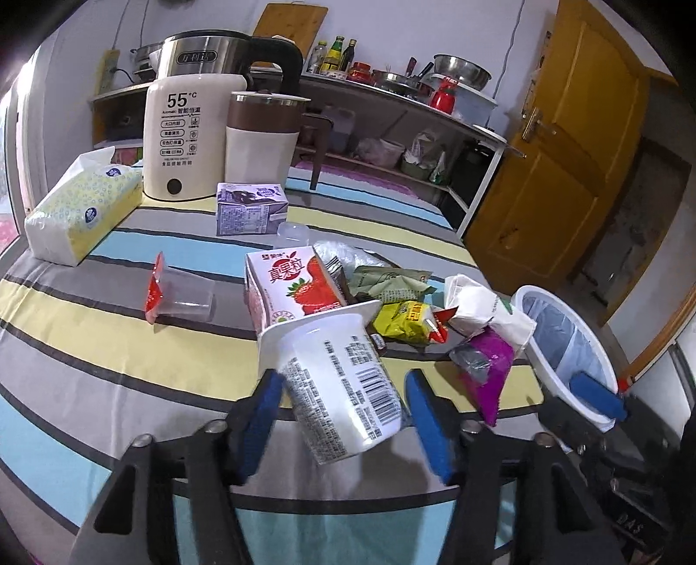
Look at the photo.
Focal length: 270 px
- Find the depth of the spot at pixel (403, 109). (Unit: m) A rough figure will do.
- I'd estimate 1.03 m.
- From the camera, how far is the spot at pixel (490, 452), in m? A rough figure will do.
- 0.06 m from the camera.
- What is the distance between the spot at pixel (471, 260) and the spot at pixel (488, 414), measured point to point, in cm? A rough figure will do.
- Just about 24 cm.
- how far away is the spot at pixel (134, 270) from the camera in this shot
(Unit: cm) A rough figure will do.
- Around 17 cm.
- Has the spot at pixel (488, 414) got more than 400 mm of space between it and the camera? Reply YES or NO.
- NO.
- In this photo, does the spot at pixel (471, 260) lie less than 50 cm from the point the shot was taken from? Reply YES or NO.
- YES.
